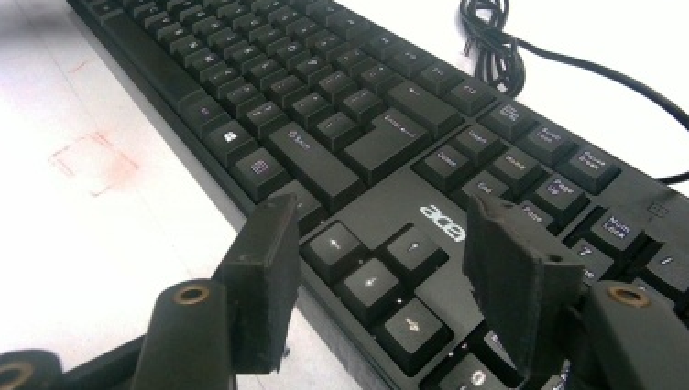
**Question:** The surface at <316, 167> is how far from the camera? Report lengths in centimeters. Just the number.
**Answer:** 16.0

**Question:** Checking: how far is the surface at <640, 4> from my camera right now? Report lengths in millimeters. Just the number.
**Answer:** 279

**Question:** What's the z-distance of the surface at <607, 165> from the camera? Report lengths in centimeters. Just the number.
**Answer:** 15.1

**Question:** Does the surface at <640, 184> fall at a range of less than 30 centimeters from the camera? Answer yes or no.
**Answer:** yes

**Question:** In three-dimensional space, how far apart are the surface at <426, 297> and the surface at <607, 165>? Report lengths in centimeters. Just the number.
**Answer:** 9.0

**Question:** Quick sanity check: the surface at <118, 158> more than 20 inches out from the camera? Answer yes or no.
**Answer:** no

